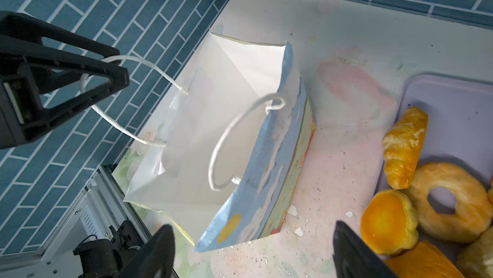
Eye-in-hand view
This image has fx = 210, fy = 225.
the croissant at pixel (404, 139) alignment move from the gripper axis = 23.6 cm to the right, 9.2 cm down
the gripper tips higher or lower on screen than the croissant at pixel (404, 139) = lower
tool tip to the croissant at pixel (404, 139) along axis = 20.8 cm
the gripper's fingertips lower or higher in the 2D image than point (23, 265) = higher
